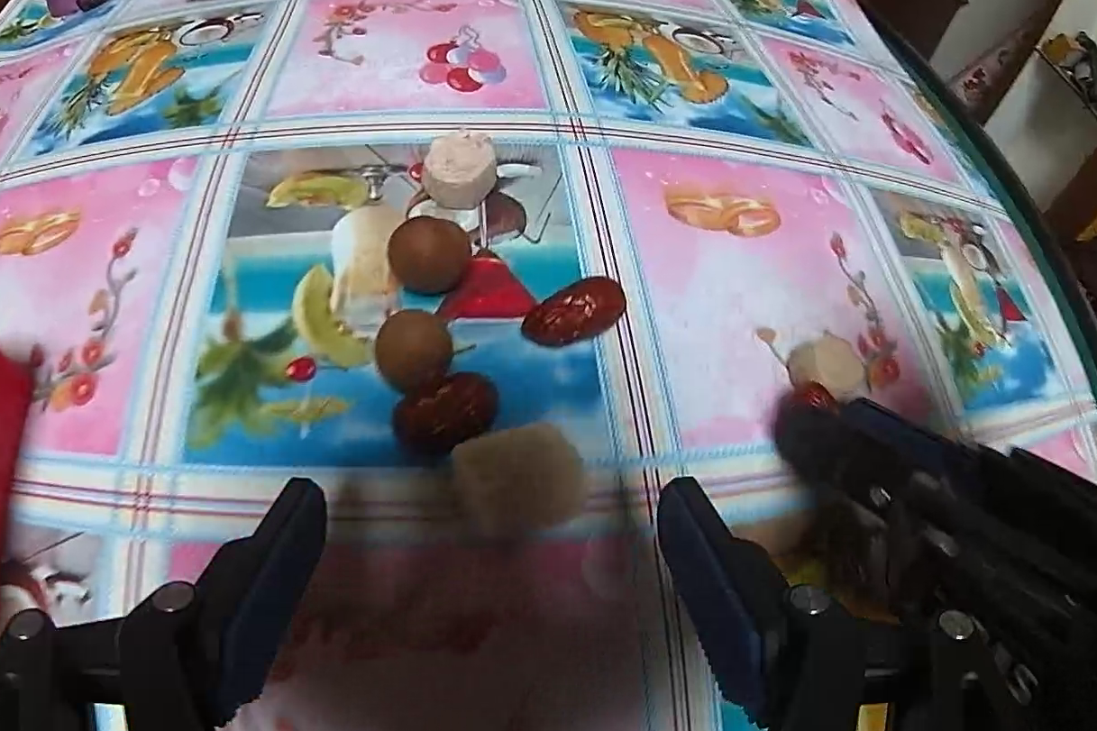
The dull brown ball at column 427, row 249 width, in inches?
about 0.9 in
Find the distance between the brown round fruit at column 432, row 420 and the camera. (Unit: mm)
about 132 mm
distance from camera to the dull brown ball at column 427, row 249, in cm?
about 15.1 cm
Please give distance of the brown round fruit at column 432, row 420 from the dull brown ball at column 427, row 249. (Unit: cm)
about 4.8 cm
